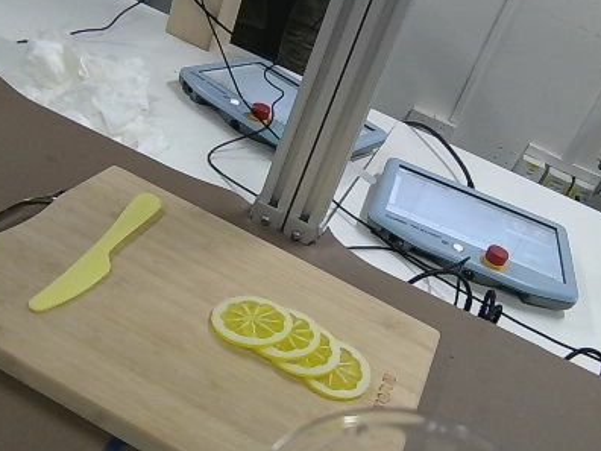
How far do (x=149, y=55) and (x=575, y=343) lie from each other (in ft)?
2.634

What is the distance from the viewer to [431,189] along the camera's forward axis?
104.9cm

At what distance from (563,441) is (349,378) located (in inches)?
7.61

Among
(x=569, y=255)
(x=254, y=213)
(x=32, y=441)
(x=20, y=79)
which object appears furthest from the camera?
(x=569, y=255)

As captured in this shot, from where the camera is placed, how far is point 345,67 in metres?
0.574

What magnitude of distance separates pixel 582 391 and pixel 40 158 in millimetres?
532

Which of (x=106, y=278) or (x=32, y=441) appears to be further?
(x=106, y=278)

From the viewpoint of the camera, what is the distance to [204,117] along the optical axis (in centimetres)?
105.7

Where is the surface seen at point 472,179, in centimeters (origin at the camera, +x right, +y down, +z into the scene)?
(29.1, -7.7, 117.7)

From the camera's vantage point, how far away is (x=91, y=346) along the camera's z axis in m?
0.458

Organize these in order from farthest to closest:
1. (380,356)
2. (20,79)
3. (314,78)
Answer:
(20,79)
(314,78)
(380,356)

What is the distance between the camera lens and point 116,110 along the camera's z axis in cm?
88.4

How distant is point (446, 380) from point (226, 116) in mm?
602

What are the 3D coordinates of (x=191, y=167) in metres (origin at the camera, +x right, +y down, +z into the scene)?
(-0.142, -0.076, 0.922)

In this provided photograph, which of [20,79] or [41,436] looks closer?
[41,436]

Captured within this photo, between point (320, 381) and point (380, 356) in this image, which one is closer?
point (320, 381)

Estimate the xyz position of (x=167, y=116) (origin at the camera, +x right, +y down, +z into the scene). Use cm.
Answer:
(-19.3, -15.9, 102.2)

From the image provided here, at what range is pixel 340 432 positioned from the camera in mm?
341

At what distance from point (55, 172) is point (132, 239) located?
5.12 inches

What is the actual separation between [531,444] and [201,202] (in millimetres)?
350

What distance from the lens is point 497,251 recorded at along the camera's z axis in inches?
35.54

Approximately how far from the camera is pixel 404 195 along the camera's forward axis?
3.284 ft

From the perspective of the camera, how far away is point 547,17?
2.286 m
